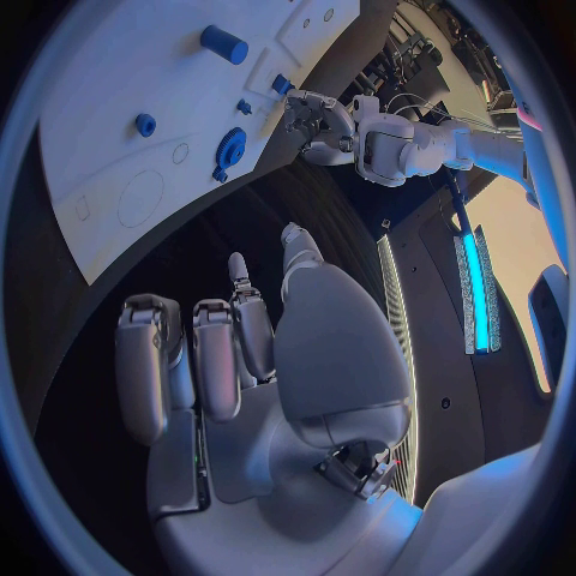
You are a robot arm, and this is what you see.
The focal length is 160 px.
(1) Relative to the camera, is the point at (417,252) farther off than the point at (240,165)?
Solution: yep
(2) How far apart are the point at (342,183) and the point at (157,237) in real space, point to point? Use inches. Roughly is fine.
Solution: 116
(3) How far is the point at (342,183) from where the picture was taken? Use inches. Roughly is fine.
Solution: 98
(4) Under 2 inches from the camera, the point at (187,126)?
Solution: nope
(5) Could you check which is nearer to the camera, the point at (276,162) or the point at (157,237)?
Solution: point at (157,237)
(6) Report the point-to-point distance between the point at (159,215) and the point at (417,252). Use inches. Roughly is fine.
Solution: 104
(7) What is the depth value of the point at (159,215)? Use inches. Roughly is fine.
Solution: 7
